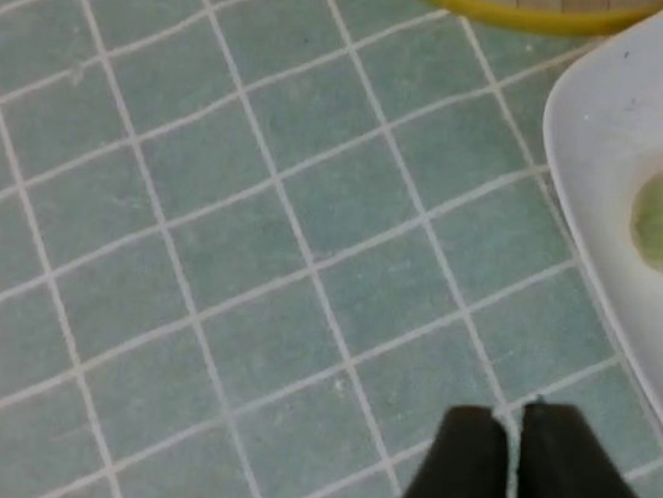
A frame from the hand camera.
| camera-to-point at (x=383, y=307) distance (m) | 0.425 |
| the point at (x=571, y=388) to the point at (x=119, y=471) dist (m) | 0.168 |
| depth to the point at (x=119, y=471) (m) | 0.426 |
